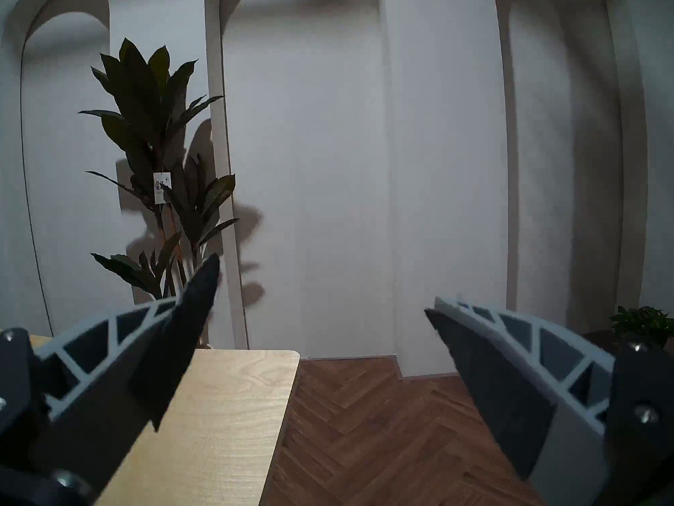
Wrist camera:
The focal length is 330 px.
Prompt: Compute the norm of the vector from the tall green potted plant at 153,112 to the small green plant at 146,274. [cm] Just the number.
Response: 64.1

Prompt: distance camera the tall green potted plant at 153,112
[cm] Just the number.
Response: 120.1

